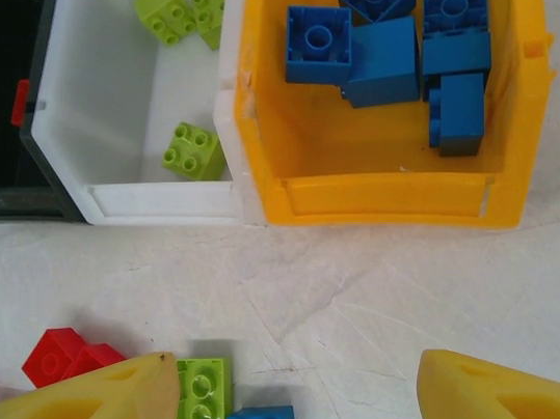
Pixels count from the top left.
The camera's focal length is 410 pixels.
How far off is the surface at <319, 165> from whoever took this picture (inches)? 9.4
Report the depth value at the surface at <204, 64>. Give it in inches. 11.3
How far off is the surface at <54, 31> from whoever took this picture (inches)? 9.1
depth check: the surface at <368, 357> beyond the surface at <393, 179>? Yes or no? Yes
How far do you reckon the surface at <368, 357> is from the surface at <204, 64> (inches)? 8.6
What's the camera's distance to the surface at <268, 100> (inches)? 7.5
